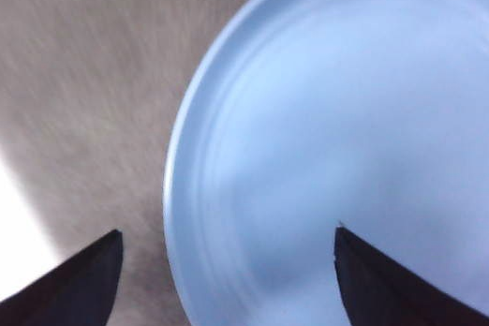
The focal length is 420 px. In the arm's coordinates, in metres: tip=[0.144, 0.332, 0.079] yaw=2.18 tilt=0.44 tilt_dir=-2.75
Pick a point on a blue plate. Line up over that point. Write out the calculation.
Blue plate: at (355, 98)
Where the gripper would land: (219, 224)
Offset right in the picture ≈ 0.055 m
Offset up in the picture ≈ 0.052 m
Picture right, in the arm's axes = (cos(yaw), sin(yaw)) = (cos(2.18), sin(2.18)) = (-0.572, 0.820)
Picture up, in the arm's axes = (-sin(yaw), cos(yaw)) = (-0.820, -0.572)
Move = offset right × picture right + offset up × picture up = 0.055 × (-0.572, 0.820) + 0.052 × (-0.820, -0.572) = (-0.074, 0.015) m
New position = tip + move = (0.144, 0.332) + (-0.074, 0.015) = (0.070, 0.347) m
Distance to move = √((-0.074)² + 0.015²) = 0.076 m
Lined up already (within 0.02 m)? 0.076 ≥ 0.02, so no
